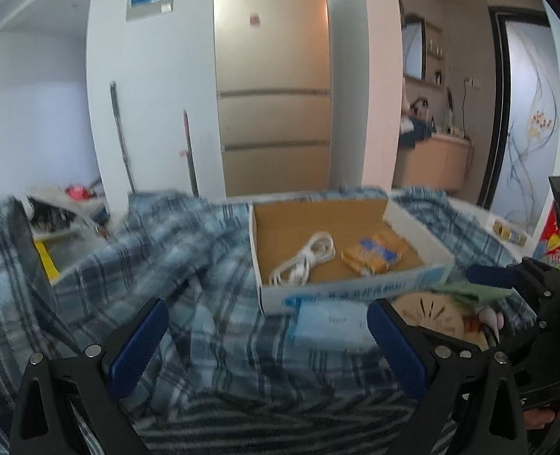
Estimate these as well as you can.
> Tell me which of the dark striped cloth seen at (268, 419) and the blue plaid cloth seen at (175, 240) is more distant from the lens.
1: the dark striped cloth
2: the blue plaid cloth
2
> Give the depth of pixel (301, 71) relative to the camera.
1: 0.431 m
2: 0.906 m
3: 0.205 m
2
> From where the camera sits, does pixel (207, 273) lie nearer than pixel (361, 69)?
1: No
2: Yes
2
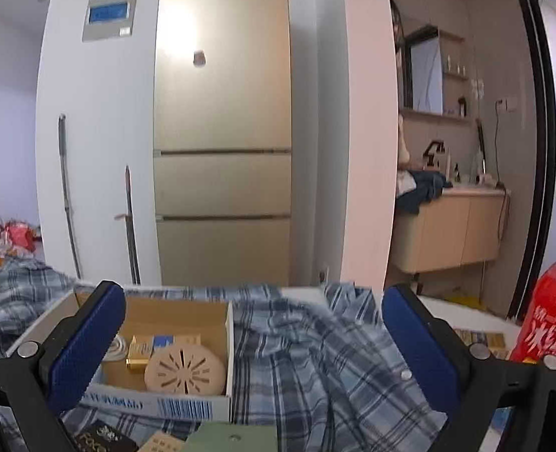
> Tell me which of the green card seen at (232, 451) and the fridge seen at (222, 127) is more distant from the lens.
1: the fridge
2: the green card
1
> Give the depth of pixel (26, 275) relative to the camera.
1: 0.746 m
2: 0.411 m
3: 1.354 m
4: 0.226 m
2
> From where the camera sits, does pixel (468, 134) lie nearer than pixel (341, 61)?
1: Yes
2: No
2
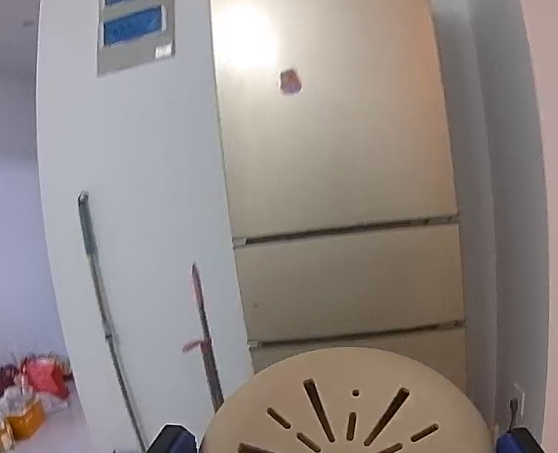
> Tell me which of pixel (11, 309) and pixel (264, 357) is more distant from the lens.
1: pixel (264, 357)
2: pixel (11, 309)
2
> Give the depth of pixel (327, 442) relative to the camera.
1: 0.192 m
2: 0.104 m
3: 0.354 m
2
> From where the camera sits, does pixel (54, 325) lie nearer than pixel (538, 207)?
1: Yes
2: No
2
